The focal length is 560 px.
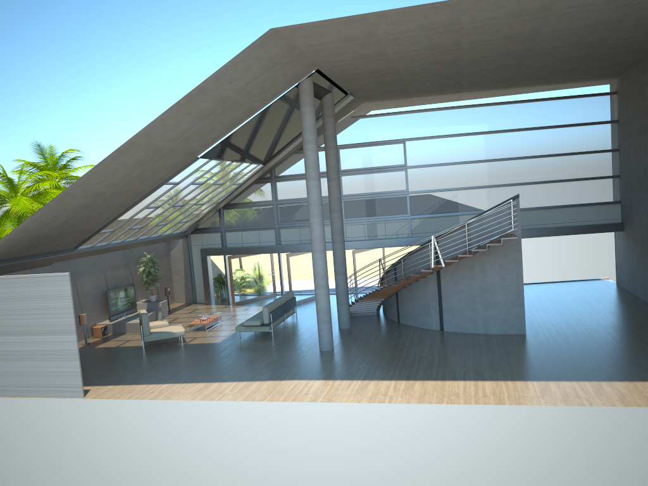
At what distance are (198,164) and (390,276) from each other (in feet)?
21.6

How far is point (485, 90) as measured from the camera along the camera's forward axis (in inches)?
749

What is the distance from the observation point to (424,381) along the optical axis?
11590mm

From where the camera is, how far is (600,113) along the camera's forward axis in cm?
1918

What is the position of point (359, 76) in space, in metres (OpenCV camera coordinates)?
(0.97, -4.52, 15.20)

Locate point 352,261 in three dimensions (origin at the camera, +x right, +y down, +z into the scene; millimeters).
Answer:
(1692, 1084, 33721)

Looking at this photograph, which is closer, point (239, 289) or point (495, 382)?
point (495, 382)

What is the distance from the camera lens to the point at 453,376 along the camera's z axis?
463 inches

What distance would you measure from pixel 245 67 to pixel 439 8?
3.93 metres

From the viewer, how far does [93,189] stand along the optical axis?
12690mm

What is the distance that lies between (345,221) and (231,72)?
32.7 ft

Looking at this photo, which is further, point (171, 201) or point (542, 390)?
point (171, 201)

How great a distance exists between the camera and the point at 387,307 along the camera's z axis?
57.9 feet

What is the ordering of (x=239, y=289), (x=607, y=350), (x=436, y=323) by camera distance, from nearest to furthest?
(x=607, y=350) → (x=436, y=323) → (x=239, y=289)

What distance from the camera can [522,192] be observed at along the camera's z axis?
64.3 ft

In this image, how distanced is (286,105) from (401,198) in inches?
261

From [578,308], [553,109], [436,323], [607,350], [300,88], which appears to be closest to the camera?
[607,350]

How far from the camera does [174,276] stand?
23482 mm

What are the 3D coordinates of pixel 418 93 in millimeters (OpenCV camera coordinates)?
(3140, -4967, 18626)

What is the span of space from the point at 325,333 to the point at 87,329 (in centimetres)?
855

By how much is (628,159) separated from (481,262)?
24.4ft

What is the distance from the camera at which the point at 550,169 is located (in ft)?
63.8
